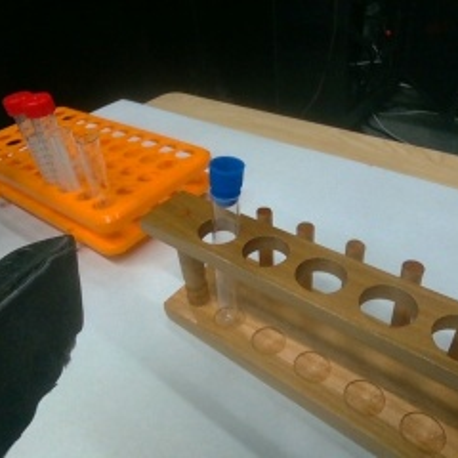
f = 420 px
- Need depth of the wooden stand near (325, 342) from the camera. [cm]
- That's 23.7 centimeters.
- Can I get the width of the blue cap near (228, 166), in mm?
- It measures about 14 millimeters.
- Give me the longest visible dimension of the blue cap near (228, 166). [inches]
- It's about 0.9 inches long.
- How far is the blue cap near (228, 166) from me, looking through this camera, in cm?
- It's about 19.0 centimeters away.
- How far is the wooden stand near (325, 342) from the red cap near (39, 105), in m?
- approx 0.246 meters
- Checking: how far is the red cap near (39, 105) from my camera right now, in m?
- About 0.287 meters.
